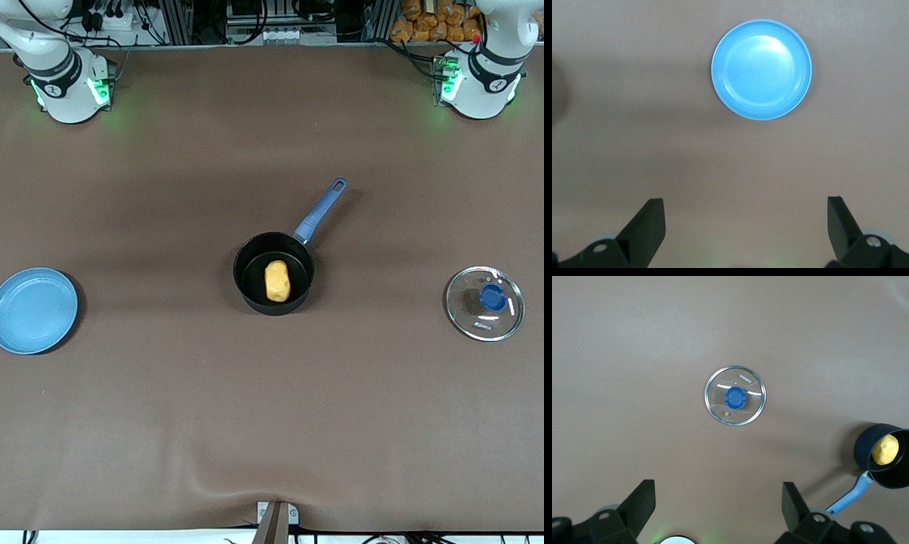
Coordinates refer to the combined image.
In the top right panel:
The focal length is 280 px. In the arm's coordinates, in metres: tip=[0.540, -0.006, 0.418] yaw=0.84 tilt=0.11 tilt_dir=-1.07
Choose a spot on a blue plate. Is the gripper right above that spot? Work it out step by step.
Blue plate: at (761, 69)
Spot straight below the gripper: (764, 86)
Error right in the picture ≈ -0.005 m
Error up in the picture ≈ 0.034 m
Picture right, in the arm's axes = (cos(yaw), sin(yaw)) = (cos(0.84), sin(0.84)) = (0.667, 0.745)
Picture up, in the arm's axes = (-sin(yaw), cos(yaw)) = (-0.745, 0.667)
Move = error right * picture right + error up * picture up = -0.005 * (0.667, 0.745) + 0.034 * (-0.745, 0.667) = (-0.029, 0.019) m
Goal = tip + move = (0.540, -0.006) + (-0.029, 0.019) = (0.511, 0.013) m
Distance to move = sqrt((-0.029)^2 + 0.019^2) = 0.035 m
Lined up (within 0.02 m)? 0.035 >= 0.02, so no
